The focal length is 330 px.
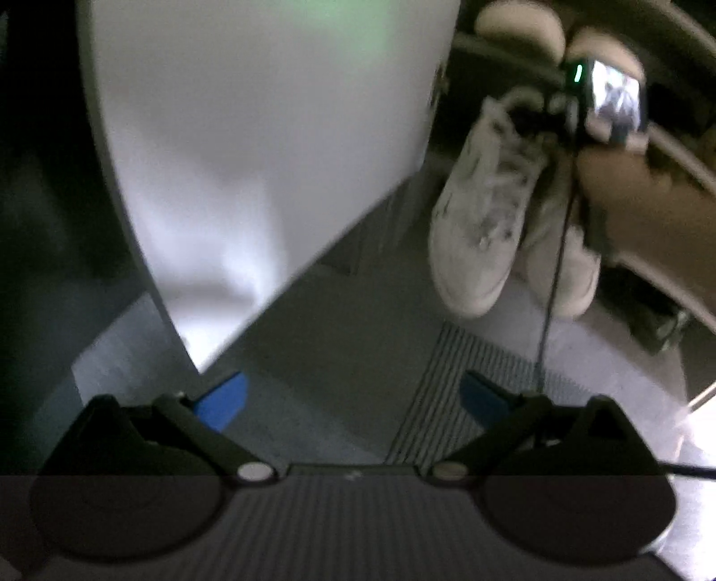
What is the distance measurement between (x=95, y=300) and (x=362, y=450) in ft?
1.220

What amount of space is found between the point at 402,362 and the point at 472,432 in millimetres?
136

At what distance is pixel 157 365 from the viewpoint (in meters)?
0.361

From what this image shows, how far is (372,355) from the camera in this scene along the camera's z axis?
0.447m

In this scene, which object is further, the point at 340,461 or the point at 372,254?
the point at 372,254

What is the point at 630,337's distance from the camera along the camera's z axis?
1.781 ft

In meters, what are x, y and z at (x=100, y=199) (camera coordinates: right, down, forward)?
(-0.274, -0.101, 0.264)

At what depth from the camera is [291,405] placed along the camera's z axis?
381 millimetres

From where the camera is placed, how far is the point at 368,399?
0.402m

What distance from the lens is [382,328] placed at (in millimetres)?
479

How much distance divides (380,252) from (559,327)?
0.363 meters

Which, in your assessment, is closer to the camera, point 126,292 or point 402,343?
point 126,292

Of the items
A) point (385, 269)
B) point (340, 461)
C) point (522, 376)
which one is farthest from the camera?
point (385, 269)

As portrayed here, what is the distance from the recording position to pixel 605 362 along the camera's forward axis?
0.491m

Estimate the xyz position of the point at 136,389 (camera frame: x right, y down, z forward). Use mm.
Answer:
(-276, 118, 334)

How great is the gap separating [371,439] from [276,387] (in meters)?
0.132

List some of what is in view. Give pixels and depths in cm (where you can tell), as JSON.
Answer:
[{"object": "ribbed mat", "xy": [438, 398], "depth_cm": 41.4}, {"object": "white cabinet door", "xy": [250, 157]}]

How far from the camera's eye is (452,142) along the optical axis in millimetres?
525
